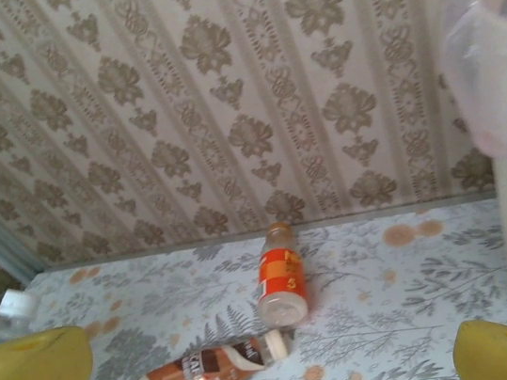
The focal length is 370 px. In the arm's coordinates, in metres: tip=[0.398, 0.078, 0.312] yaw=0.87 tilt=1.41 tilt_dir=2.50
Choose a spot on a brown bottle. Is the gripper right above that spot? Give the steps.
Brown bottle: pixel (205, 376)
Spot straight below the gripper: below the picture
Offset right in the picture ≈ -0.172 m
Offset up in the picture ≈ 0.154 m
Picture right, in the arm's axes = (cos(yaw), sin(yaw)) = (cos(0.87), sin(0.87)) = (0.645, 0.764)
Picture up, in the arm's axes = (-sin(yaw), cos(yaw)) = (-0.764, 0.645)
Move = offset right * picture right + offset up * picture up = -0.172 * (0.645, 0.764) + 0.154 * (-0.764, 0.645) = (-0.229, -0.032) m
New position = tip + move = (0.398, 0.078) + (-0.229, -0.032) = (0.169, 0.046) m
Length of the move = sqrt((-0.229)^2 + (-0.032)^2) = 0.231 m
Lined up (within 0.02 m)? 0.231 >= 0.02, so no
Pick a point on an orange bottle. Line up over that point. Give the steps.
Orange bottle: pixel (281, 272)
Spot straight below the gripper: below the picture
Offset right in the picture ≈ -0.077 m
Offset up in the picture ≈ 0.257 m
Picture right, in the arm's axes = (cos(yaw), sin(yaw)) = (cos(0.87), sin(0.87)) = (0.645, 0.764)
Picture up, in the arm's axes = (-sin(yaw), cos(yaw)) = (-0.764, 0.645)
Move = offset right * picture right + offset up * picture up = -0.077 * (0.645, 0.764) + 0.257 * (-0.764, 0.645) = (-0.246, 0.107) m
New position = tip + move = (0.398, 0.078) + (-0.246, 0.107) = (0.152, 0.185) m
Length of the move = sqrt((-0.246)^2 + 0.107^2) = 0.268 m
Already lined up (within 0.02 m)? 0.268 >= 0.02, so no
